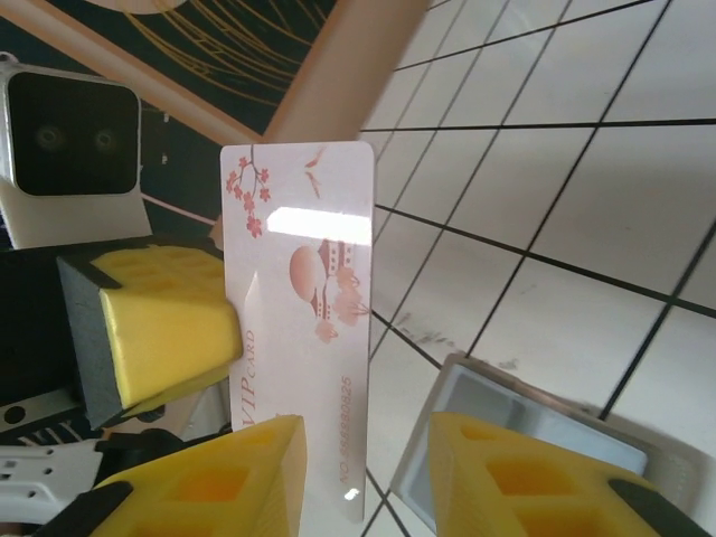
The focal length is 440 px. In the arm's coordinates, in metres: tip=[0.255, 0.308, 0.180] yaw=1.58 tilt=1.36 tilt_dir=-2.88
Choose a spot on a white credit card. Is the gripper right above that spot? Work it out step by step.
White credit card: pixel (300, 302)
Going straight down, the gripper lands at: (367, 436)
Offset right in the image ~ -0.001 m
Offset up in the image ~ 0.028 m
Image right, in the arm's axes = (cos(yaw), sin(yaw)) = (cos(1.58), sin(1.58)) = (-0.009, 1.000)
Image up, in the arm's axes = (-sin(yaw), cos(yaw)) = (-1.000, -0.009)
Move = offset right * image right + offset up * image up = -0.001 * (-0.009, 1.000) + 0.028 * (-1.000, -0.009) = (-0.028, -0.001) m
New position = tip + move = (0.255, 0.308) + (-0.028, -0.001) = (0.227, 0.307) m
Length of the move = sqrt((-0.028)**2 + (-0.001)**2) = 0.028 m
Lined up (within 0.02 m)? 0.028 >= 0.02, so no
